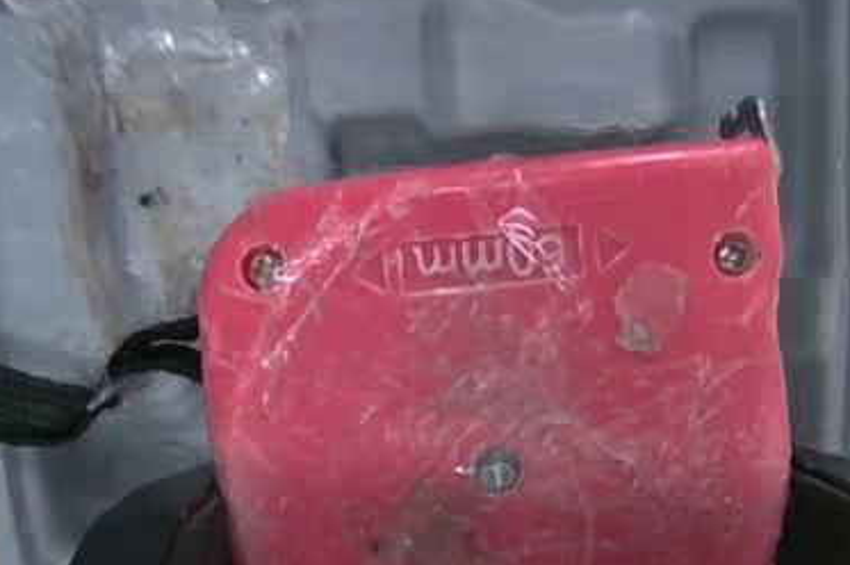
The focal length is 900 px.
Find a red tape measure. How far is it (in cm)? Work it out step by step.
Pixel: (493, 502)
Edge pixels: (219, 478), (786, 421)
Size in pixels = sqrt((786 - 219)**2 + (478 - 421)**2) = 570 px
Physical size ~ 5.6 cm
Distance from the camera = focal length * physical size / size in pixels = 900 * 5.6 / 570 = 8.8 cm
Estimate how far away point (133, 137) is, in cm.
11.5
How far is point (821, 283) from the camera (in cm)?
11.1
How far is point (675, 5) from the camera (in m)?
0.111
